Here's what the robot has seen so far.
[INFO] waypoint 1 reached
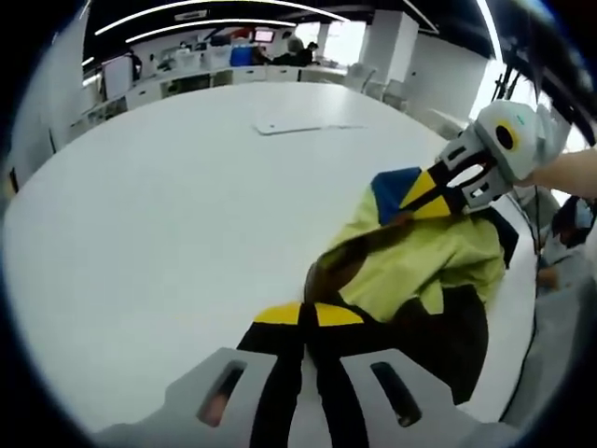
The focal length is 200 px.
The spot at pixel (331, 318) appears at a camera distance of 8.5 centimetres.
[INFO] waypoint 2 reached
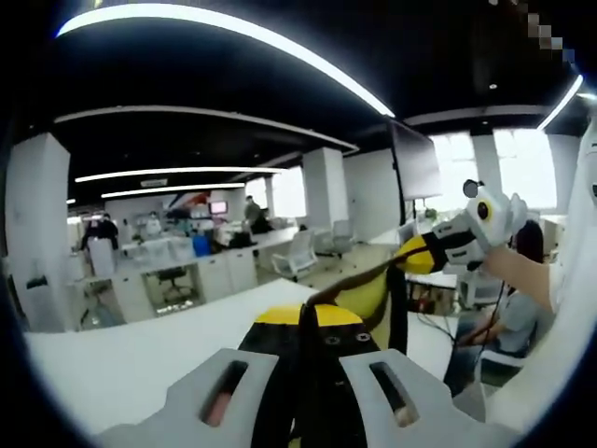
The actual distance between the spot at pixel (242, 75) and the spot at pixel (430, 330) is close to 291.4 centimetres.
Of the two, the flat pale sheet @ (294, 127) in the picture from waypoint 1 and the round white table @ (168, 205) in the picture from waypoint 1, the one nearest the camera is the round white table.
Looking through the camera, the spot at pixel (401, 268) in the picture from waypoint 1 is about 13.7 centimetres away.
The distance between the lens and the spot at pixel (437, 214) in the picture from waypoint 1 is 16.3 centimetres.
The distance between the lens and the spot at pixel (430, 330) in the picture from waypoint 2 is 58.6 centimetres.
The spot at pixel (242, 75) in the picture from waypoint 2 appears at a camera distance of 189.9 centimetres.
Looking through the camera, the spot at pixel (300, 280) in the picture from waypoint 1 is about 15.4 centimetres away.
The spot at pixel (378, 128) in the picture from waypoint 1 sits 46.4 centimetres from the camera.
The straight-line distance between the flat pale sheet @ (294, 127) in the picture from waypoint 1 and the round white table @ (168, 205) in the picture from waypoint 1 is 28.0 centimetres.
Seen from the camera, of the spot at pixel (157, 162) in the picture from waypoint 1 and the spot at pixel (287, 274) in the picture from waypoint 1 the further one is the spot at pixel (157, 162) in the picture from waypoint 1.
